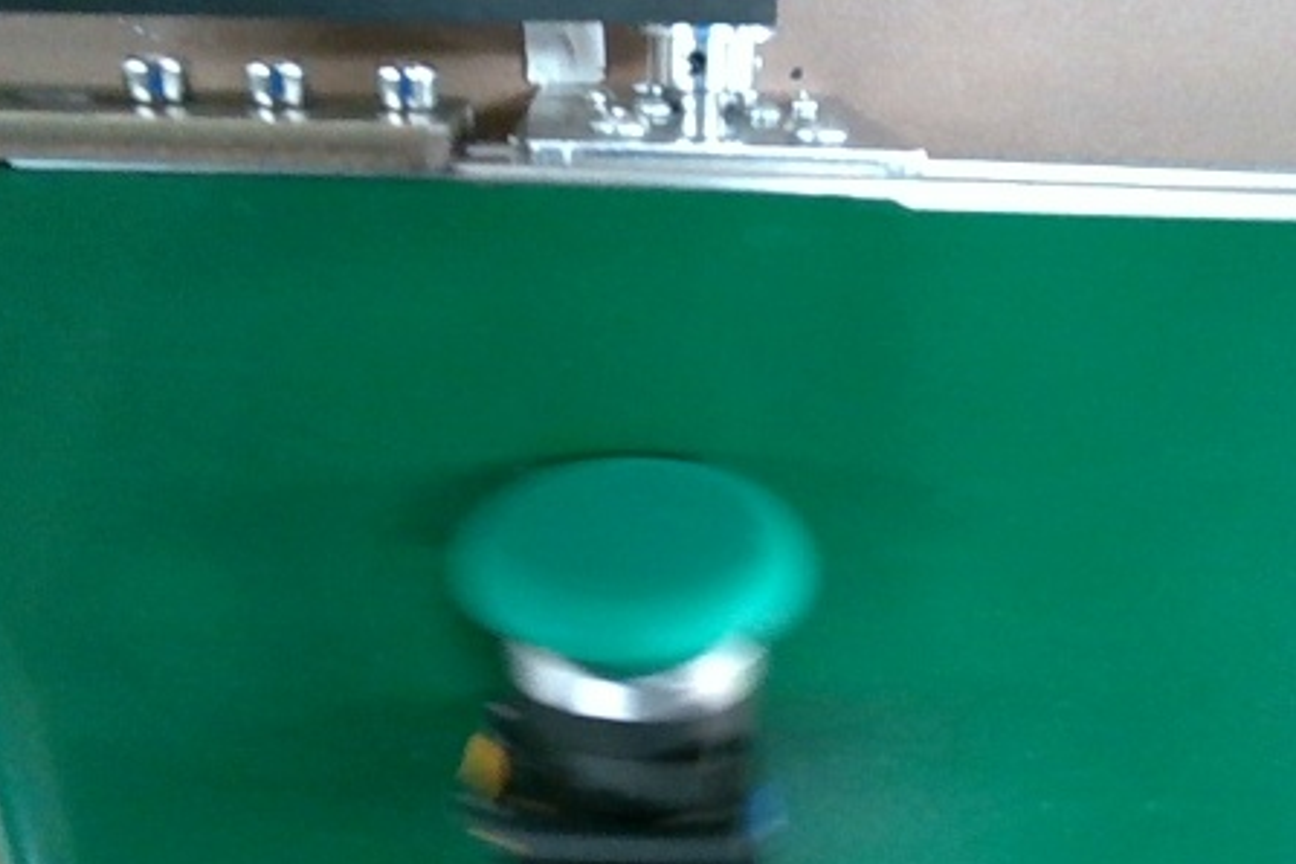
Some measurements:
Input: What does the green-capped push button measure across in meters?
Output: Approximately 0.03 m.
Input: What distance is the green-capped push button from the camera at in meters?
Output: The green-capped push button sits about 0.14 m away.
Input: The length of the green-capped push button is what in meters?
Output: About 0.05 m.
